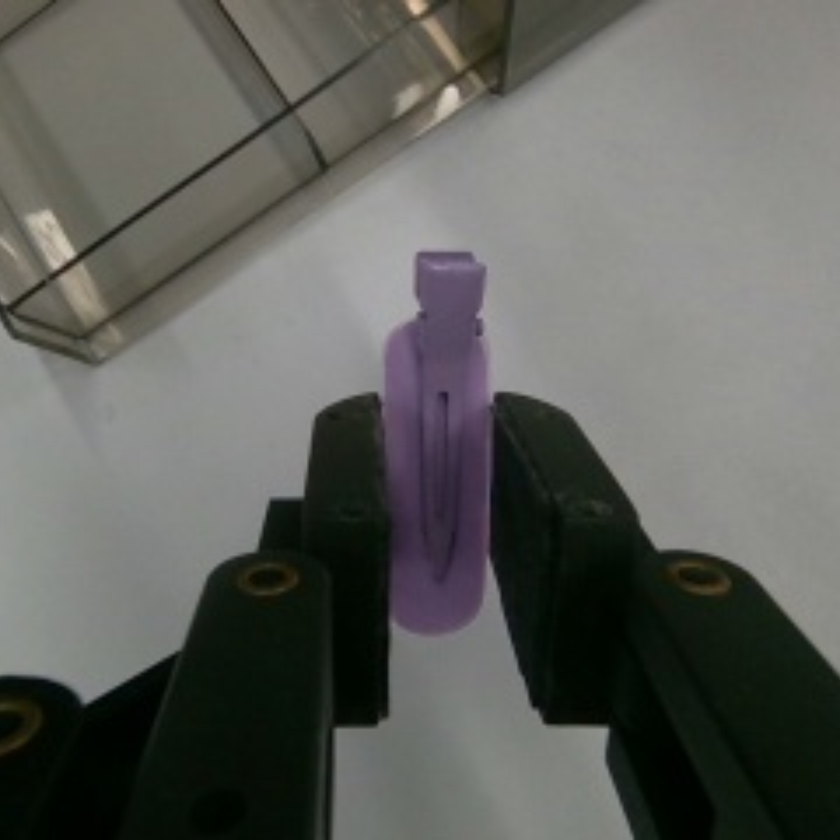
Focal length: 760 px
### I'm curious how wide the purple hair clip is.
About 1.3 cm, judging by the image.

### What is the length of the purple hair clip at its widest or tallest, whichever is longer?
That's around 4.7 cm.

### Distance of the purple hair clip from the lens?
It's roughly 9.3 cm from the lens.

